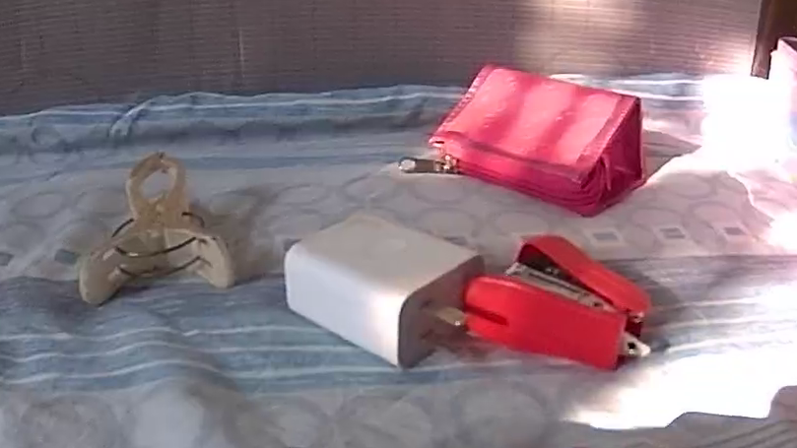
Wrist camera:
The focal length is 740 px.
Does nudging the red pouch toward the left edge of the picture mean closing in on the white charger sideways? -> yes
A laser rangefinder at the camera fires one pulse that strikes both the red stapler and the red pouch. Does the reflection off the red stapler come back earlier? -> yes
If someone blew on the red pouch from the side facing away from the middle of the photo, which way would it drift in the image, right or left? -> left
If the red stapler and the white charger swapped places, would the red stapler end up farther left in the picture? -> yes
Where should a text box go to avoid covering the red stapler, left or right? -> left
